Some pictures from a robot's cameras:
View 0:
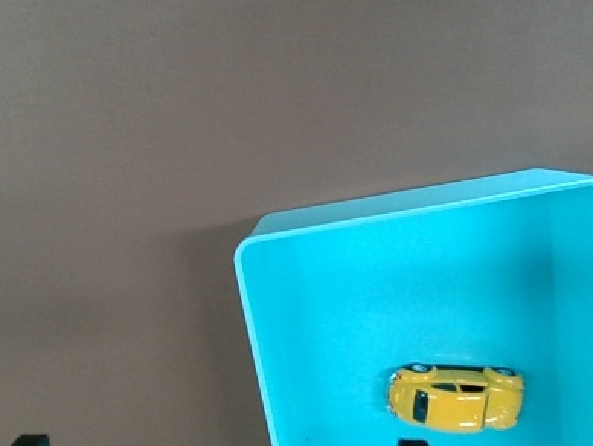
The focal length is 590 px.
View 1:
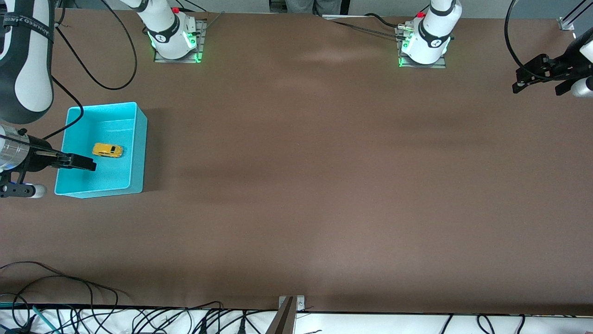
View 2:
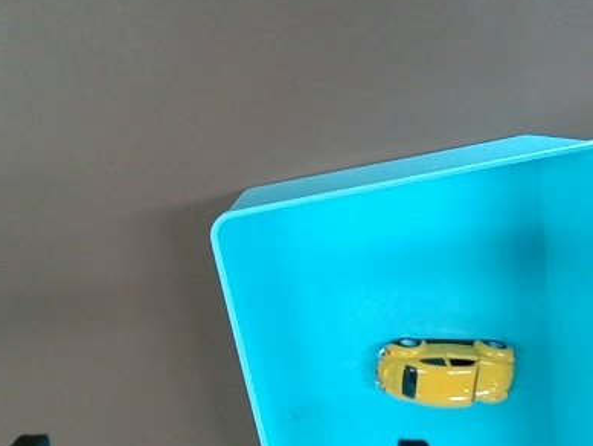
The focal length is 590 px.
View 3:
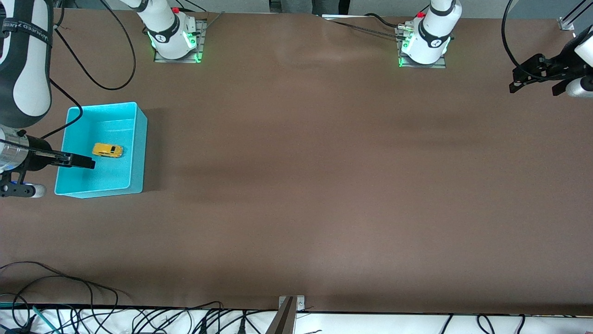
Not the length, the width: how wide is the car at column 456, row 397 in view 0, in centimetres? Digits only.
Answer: 5.0
